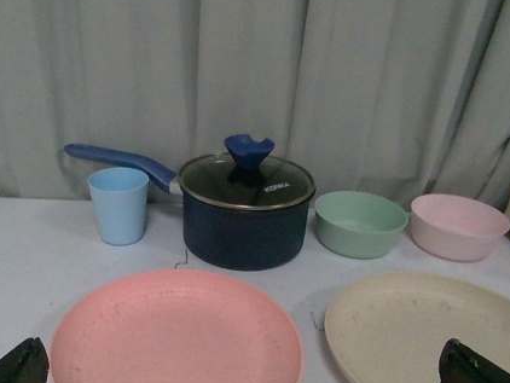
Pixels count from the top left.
Starting from the current fingertip position, how should the arm move in the gripper frame to reach the pink plate at <179, 359>? Give it in cm.
You'd move 2 cm to the left, 25 cm down and 26 cm forward.

